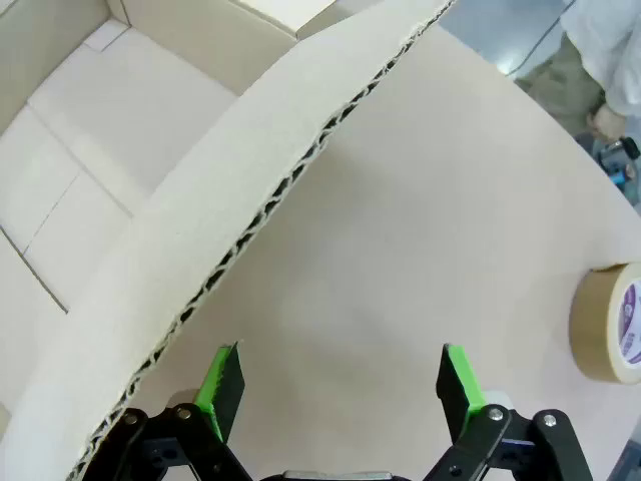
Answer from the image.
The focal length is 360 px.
The point at 534,258 sits 0.277 m from the camera.
The depth of the point at 402,332 is 0.256 m.
A string stretched from the point at 577,225 to the point at 534,258 would measure 0.069 m.
In terms of distance to the camera, between the point at 264,394 and the point at 577,225 the larger belongs to the point at 577,225.
